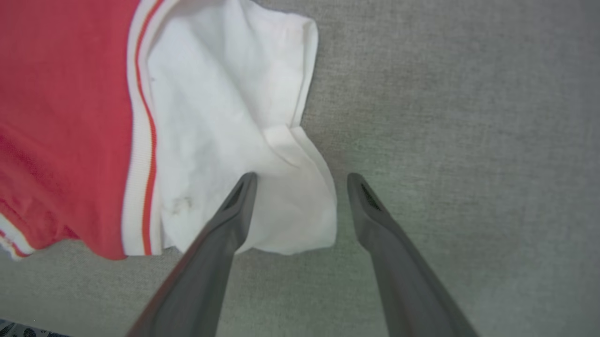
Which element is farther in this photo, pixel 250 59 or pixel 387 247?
pixel 250 59

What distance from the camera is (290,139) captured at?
4.16 inches

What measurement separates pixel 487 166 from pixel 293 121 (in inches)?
3.97

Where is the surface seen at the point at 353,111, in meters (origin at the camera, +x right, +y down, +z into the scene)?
(0.027, -0.027, 0.114)

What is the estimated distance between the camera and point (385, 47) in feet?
0.370

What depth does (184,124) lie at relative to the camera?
101 mm

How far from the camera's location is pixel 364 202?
0.282 ft

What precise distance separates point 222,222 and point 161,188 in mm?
51

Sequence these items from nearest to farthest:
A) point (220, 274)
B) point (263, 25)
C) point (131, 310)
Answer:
point (220, 274), point (263, 25), point (131, 310)

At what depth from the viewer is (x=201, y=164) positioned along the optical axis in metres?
0.105

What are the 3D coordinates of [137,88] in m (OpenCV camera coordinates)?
(-0.076, -0.036, 0.104)

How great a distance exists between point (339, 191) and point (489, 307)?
0.330 feet

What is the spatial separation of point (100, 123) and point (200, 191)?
6.3 centimetres

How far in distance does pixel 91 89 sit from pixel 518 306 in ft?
0.818

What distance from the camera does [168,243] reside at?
0.376 feet

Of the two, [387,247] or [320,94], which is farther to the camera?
[320,94]

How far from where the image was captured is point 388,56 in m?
0.113

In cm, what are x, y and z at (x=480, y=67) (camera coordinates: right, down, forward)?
(9.2, -5.0, 11.3)

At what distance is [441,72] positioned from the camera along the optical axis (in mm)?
113

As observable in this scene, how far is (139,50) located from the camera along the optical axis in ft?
0.320

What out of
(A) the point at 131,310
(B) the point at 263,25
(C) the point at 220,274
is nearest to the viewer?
(C) the point at 220,274

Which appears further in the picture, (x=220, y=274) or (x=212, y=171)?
(x=212, y=171)

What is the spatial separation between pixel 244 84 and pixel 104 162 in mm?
81
